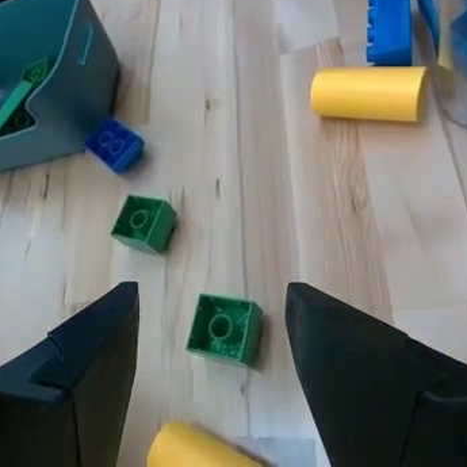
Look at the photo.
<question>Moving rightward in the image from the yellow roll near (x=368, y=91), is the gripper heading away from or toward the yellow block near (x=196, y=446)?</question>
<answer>away from</answer>
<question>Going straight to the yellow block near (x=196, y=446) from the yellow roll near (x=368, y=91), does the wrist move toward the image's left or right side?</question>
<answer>left</answer>
